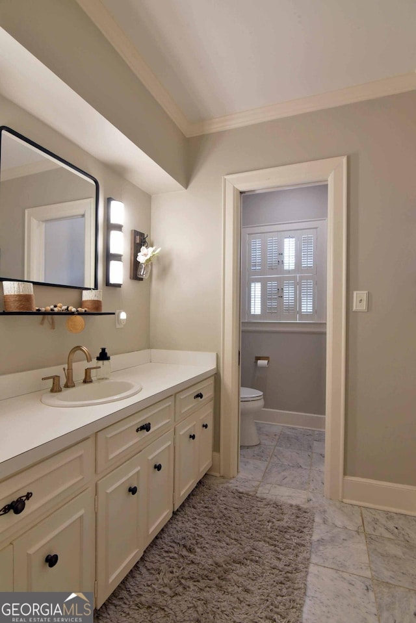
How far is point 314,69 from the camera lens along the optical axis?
6.11ft

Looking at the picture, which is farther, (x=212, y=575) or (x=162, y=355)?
(x=162, y=355)

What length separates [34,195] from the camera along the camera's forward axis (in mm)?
1552

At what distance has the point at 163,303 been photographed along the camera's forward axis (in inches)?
99.3

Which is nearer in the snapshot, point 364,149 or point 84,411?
point 84,411

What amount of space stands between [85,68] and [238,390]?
6.71 ft

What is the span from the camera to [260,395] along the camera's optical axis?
295cm

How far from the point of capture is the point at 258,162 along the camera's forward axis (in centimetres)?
227

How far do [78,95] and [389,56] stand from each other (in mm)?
1670

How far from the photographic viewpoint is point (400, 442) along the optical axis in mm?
1961

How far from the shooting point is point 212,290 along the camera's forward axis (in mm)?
2361

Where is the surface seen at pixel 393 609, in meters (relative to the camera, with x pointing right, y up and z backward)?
(0.75, -1.21, -1.30)

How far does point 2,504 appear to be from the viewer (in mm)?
843

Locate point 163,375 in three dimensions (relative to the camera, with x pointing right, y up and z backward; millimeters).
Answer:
(-275, -398, -1983)

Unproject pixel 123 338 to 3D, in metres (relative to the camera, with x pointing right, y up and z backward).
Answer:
(-0.59, -0.19, -2.24)

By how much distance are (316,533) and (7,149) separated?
2451 mm

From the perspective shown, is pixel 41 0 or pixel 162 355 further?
pixel 162 355

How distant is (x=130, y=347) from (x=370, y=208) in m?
1.84

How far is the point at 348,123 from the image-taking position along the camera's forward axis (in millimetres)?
2053

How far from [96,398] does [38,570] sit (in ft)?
2.66

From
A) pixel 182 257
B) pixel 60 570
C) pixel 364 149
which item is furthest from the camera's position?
pixel 182 257

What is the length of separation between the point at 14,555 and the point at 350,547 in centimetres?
157

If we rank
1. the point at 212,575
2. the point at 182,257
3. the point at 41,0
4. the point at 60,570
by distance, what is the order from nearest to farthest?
the point at 60,570
the point at 41,0
the point at 212,575
the point at 182,257
